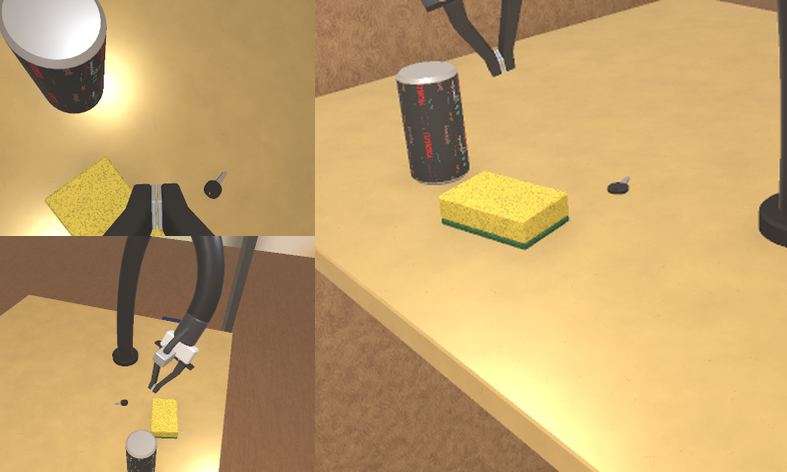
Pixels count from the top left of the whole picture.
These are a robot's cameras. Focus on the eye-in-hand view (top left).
need the TCP aimed at the can, camera frame up or down? Tell me briefly.
=> The gripper should go up.
How far is the key from the end of the gripper fingers (centimeters)? Tell me briefly.
=> It's 18 cm.
Where is the can left-right relative to the gripper fingers, and how far (centimeters)? Tell me briefly.
=> Looks like 6 cm left.
The can — how far ahead of the fingertips along the approach axis (centimeters)? Tell me briefly.
=> Roughly 5 cm ahead of the tips.
